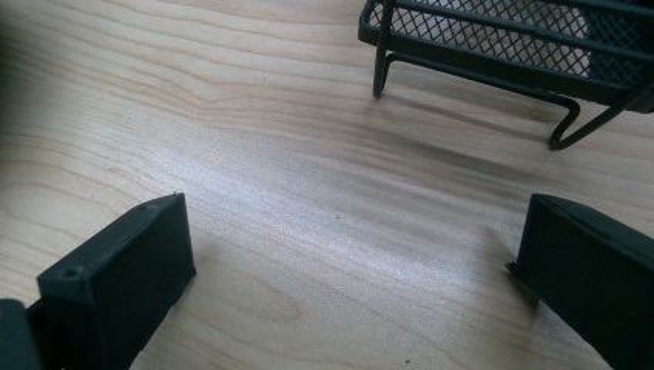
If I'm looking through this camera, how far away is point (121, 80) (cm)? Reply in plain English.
The camera sees point (121, 80) at a depth of 12.7 centimeters.
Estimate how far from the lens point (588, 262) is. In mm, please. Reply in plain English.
Relative to the camera, point (588, 262) sits at a depth of 66 millimeters.
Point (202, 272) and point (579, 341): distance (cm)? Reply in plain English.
Point (202, 272) and point (579, 341) sit about 10.3 centimeters from each other.
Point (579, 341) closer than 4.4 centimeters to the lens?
No.
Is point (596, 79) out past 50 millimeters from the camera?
Yes.
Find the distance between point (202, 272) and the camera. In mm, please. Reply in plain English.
Point (202, 272) has a depth from the camera of 95 millimeters.
